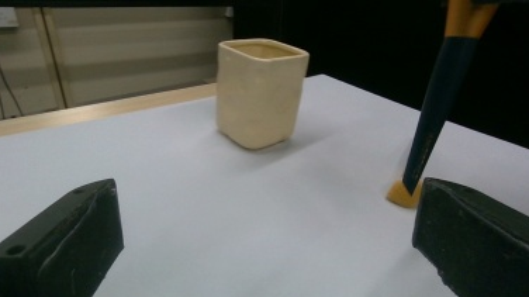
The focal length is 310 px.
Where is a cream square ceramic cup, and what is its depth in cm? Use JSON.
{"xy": [262, 65], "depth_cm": 30.1}
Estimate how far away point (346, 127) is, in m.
0.440
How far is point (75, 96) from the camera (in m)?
1.433
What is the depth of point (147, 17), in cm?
142.2
